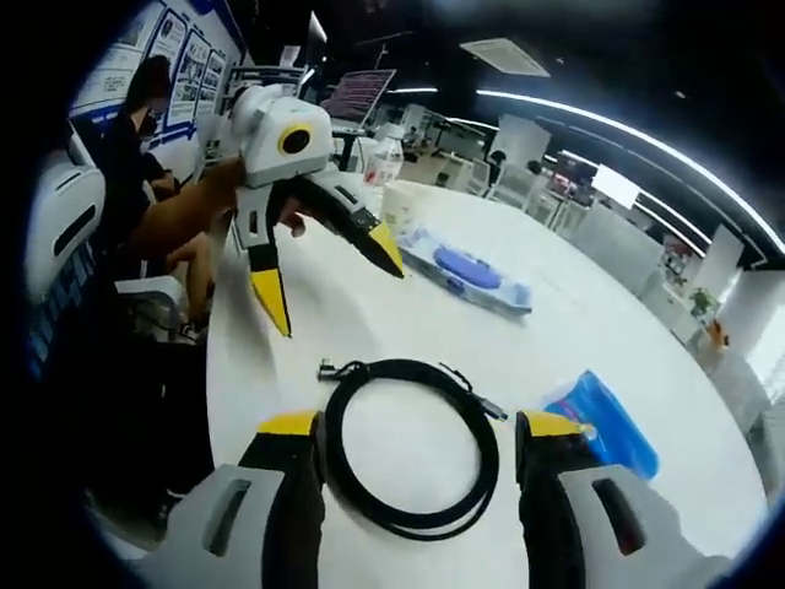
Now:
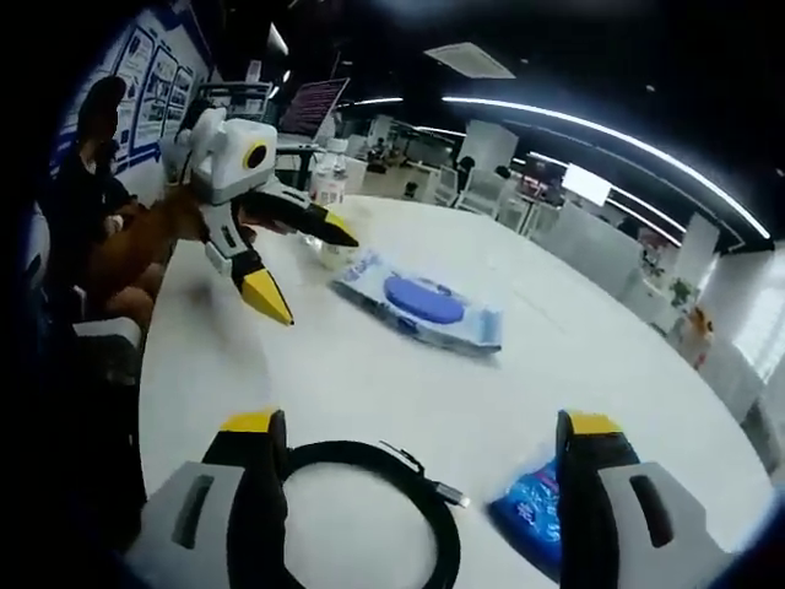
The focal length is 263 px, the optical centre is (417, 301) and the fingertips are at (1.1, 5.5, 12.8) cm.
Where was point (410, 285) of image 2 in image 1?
[455, 256]
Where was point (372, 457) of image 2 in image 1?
[426, 372]
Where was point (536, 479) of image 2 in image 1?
[561, 404]
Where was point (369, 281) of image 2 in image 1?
[422, 249]
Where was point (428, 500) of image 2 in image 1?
[473, 413]
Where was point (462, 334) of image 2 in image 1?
[499, 297]
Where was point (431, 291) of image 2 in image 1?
[472, 263]
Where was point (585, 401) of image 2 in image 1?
[601, 371]
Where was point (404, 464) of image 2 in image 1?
[454, 382]
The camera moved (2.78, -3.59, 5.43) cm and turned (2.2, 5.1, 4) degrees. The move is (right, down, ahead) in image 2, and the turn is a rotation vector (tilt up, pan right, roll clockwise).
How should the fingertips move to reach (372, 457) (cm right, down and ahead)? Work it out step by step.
Same point in image 1: (426, 372)
Lens distortion: too large to triangulate
Depth ≈ 14.9 cm
Right of the camera ≈ -3.0 cm
Down from the camera ≈ 10.2 cm
Offset = (right, down, depth) − fingertips = (-3.0, 10.2, 14.9) − (1.1, 5.5, 12.8) = (-4.1, 4.7, 2.1) cm
Between the fingers? no
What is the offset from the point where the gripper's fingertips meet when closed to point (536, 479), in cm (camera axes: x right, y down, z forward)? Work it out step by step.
Same point in image 1: (561, 404)
Lens distortion: too large to triangulate
Depth ≈ 13.8 cm
Right of the camera ≈ 8.3 cm
Down from the camera ≈ 12.4 cm
Offset = (right, down, depth) − fingertips = (8.3, 12.4, 13.8) − (1.1, 5.5, 12.8) = (7.2, 6.9, 1.0) cm
Between the fingers? no
